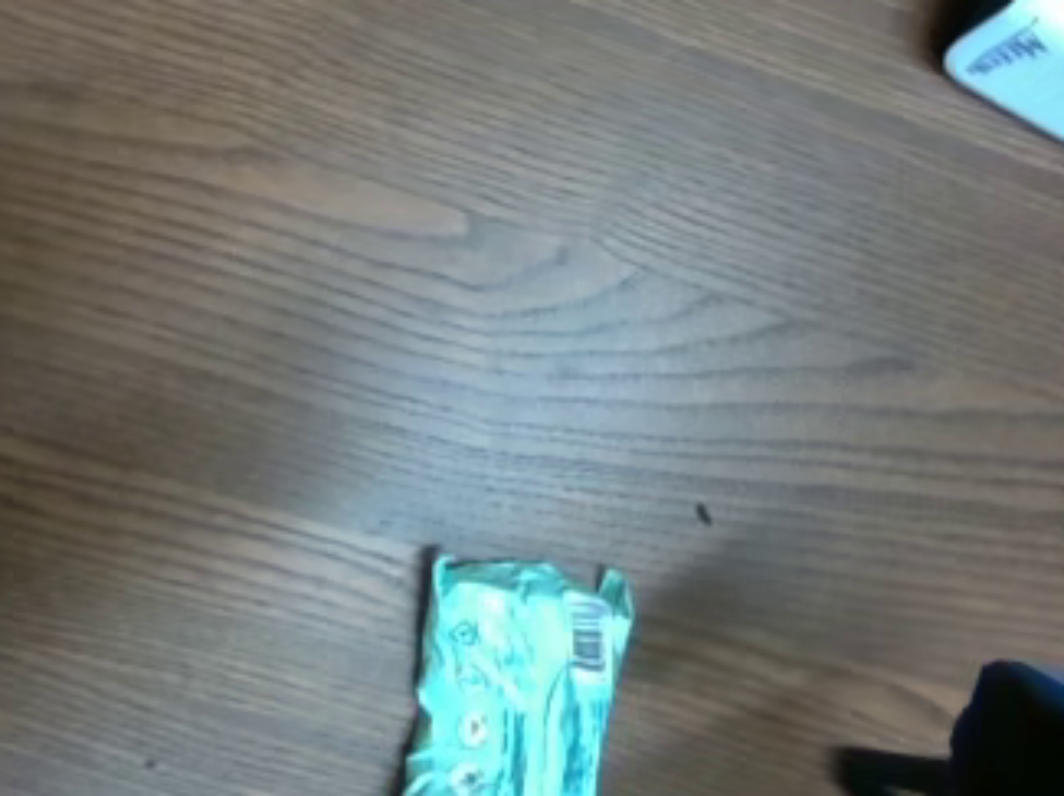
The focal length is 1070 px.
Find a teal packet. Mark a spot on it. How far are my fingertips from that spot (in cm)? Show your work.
Where the fingertips would meet: pixel (427, 710), depth ≈ 9.5 cm
Teal packet: pixel (522, 630), depth ≈ 37.1 cm
Ahead = object depth - fingertip depth = 37.1 - 9.5 = 27.6 cm
Right of the fingertips ≈ 3.0 cm
Down from the fingertips ≈ 7.0 cm
Straight-line distance = √(ahead² + right² + down²) = √(27.6² + 3.0² + 7.0²) = 28.6 cm
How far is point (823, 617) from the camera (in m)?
0.414
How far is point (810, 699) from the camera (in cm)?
41.2
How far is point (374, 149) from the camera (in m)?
0.393
